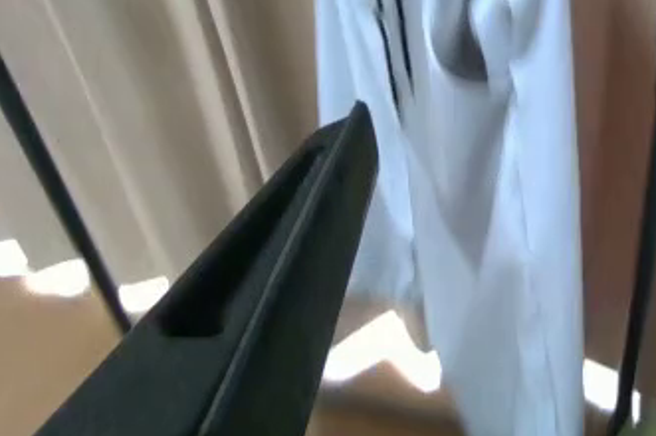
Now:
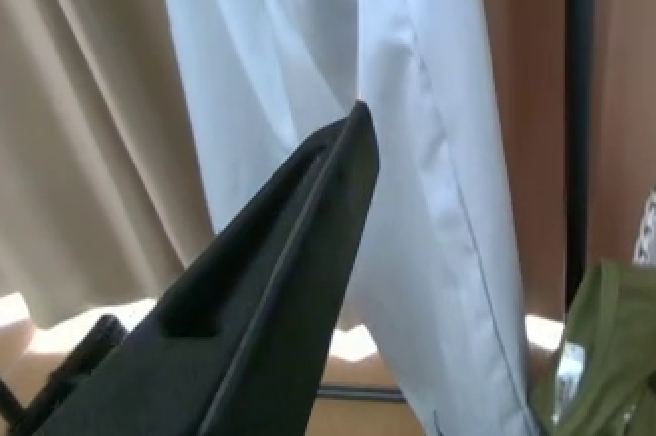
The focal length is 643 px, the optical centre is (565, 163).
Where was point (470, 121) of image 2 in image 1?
[562, 311]
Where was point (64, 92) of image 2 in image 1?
[236, 155]
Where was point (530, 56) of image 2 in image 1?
[613, 174]
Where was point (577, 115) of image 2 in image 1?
[645, 265]
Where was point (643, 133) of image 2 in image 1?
out of view
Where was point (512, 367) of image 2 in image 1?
out of view
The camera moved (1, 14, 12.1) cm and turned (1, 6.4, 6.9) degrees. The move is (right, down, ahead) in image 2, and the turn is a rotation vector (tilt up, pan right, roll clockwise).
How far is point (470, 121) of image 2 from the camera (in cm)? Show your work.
Match in image 1: (562, 311)
Lens distortion: small
With the camera's turn undone = (562, 311) rotated by (-1, -6.4, -6.9) degrees = (509, 327)
Disparity in y = 327 − 121 = 206 px
Pixels from centre = 327 − 163 = 164 px
Depth = (focal length × move down − pixels from centre × move ahead) ÷ disparity = (643 × 14 − 164 × 12.1) ÷ 206 = (9002 − 1984.4) ÷ 206 = 7017.6 ÷ 206 = 34.1 cm
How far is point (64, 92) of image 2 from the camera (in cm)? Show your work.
Match in image 1: (236, 155)
Lens distortion: too large to triangulate
Estimated depth ≈ 68.7 cm
